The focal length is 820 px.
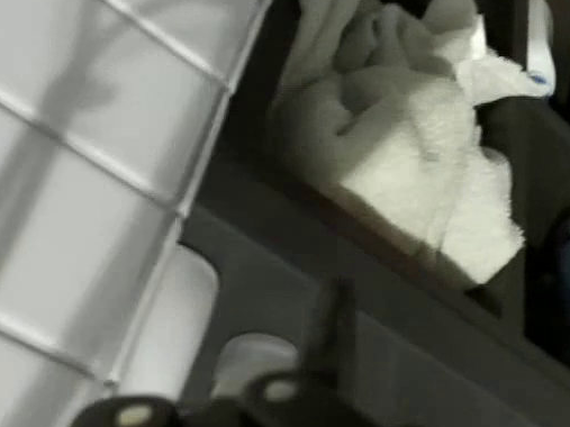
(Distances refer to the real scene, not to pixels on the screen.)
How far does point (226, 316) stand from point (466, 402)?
137mm

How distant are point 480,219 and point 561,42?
458 mm

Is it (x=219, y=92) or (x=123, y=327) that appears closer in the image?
(x=123, y=327)

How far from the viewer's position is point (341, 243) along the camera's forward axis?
422 millimetres

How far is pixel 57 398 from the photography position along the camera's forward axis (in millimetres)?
264

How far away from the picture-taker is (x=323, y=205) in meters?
0.428

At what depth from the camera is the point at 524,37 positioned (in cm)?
72.0

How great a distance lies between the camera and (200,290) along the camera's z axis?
0.387 meters

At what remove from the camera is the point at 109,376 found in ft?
0.913

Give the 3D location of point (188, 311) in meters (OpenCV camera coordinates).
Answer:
(-0.041, 0.043, 0.375)

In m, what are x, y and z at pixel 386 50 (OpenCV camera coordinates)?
(0.068, -0.110, 0.551)

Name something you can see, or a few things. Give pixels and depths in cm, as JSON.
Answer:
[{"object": "dark shelf", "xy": [439, 329], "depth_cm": 43.5}]

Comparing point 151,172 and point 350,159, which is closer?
point 151,172

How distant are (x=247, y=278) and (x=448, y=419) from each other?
14.5 centimetres

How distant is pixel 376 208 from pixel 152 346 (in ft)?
0.569

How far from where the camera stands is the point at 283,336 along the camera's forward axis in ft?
1.400

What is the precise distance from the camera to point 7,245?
0.913 ft

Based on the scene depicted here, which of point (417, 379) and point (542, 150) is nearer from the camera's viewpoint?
point (417, 379)
